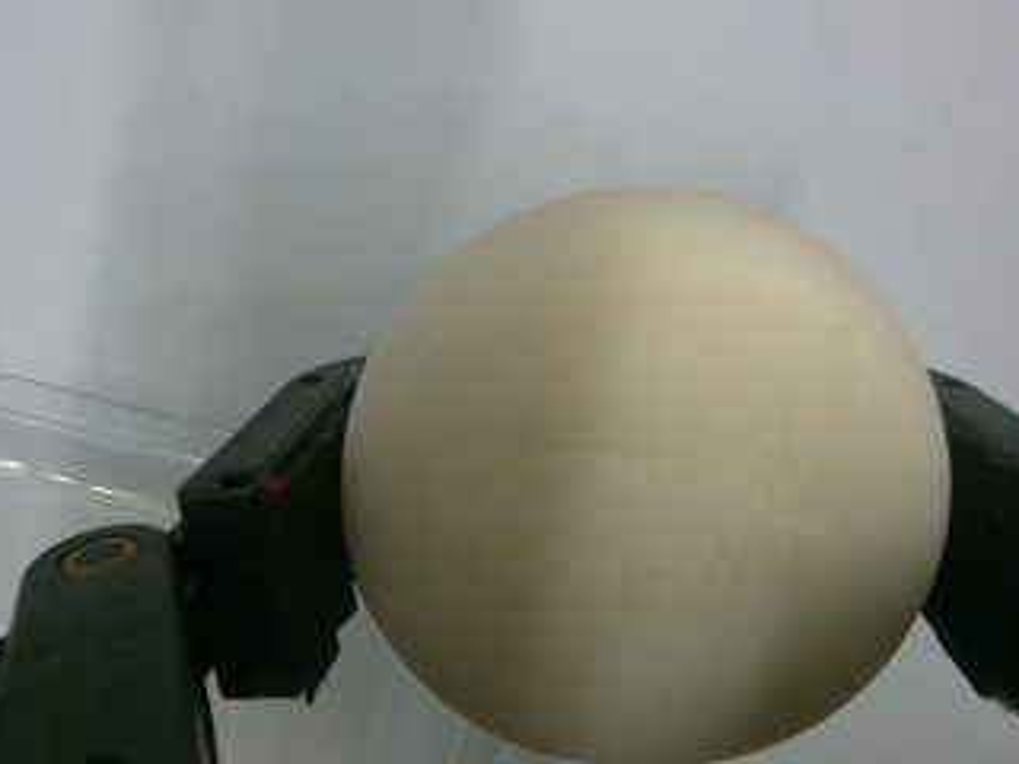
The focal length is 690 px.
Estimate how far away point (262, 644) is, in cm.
7.1
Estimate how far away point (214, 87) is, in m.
0.141
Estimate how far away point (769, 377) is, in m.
0.069
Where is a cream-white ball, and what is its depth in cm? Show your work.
Position in the image: (644, 495)
Edges: (345, 477), (947, 477)
Size in pixels = 947 - 345 = 602 px
Physical size ≈ 6.7 cm
Distance from the camera = focal length · physical size / size in pixels = 690 · 6.7 / 602 = 7.7 cm
